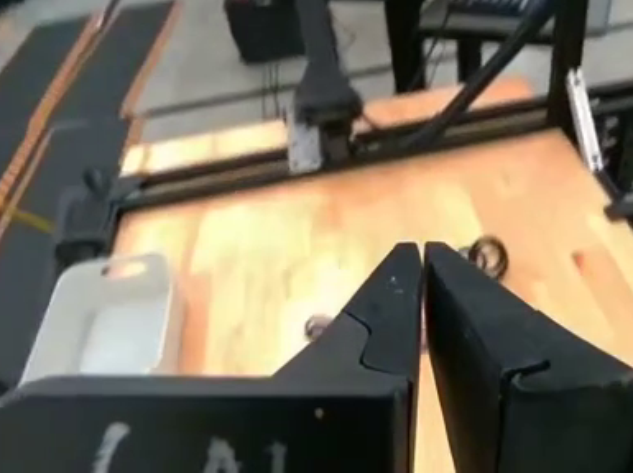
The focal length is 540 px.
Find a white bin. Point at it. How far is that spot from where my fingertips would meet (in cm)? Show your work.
Where the fingertips would meet: at (420, 275), depth ≈ 11.0 cm
White bin: at (110, 312), depth ≈ 70.2 cm
Ahead = object depth − fingertip depth = 70.2 − 11.0 = 59.2 cm
Right of the fingertips ≈ -35.5 cm
Down from the fingertips ≈ 15.3 cm
Straight-line distance = √(ahead² + right² + down²) = √(59.2² + (-35.5)² + 15.3²) = 70.7 cm
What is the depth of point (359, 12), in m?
3.248
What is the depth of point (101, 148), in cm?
247.5
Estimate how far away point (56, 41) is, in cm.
346.8
